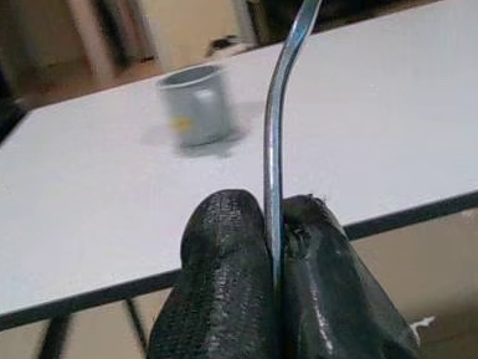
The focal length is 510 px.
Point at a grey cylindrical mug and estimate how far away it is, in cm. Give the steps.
Position in the image: (193, 92)
Endpoints: (168, 112), (226, 98)
Size in pixels = √((226 - 168)² + (112 - 98)²) = 60 px
True size ≈ 6.6 cm
Distance = focal length × true size / size in pixels = 510 × 6.6 / 60 = 56.1 cm
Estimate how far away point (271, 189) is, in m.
0.092
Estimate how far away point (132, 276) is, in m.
0.369
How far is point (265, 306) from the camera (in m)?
0.065
